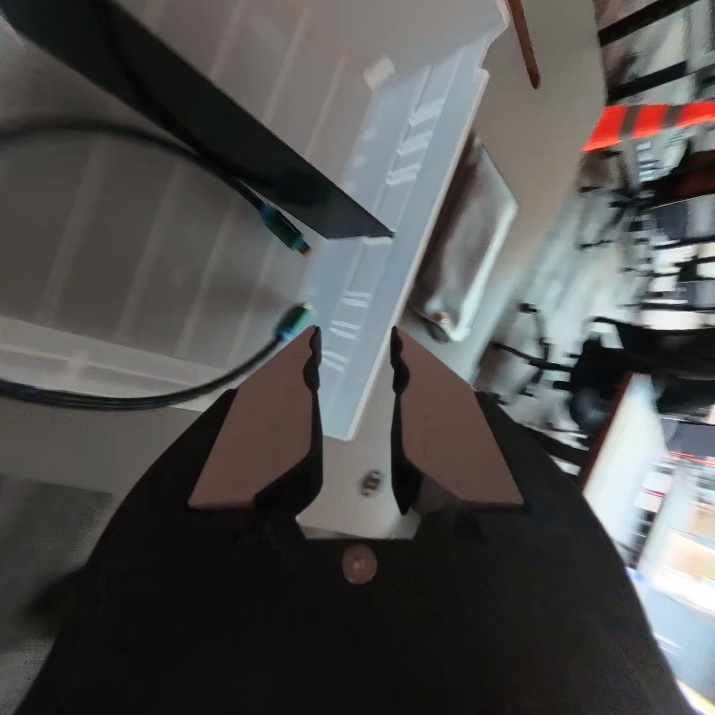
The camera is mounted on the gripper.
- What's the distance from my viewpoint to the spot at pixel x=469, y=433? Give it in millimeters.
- ~79 mm
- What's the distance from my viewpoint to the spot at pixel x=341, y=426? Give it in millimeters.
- ~191 mm
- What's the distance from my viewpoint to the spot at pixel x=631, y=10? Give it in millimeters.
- ~1930 mm
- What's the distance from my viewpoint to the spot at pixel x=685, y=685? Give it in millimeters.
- ~3567 mm
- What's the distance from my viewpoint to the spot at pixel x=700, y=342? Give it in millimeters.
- ~1309 mm
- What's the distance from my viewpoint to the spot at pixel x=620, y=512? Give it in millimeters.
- ~1448 mm
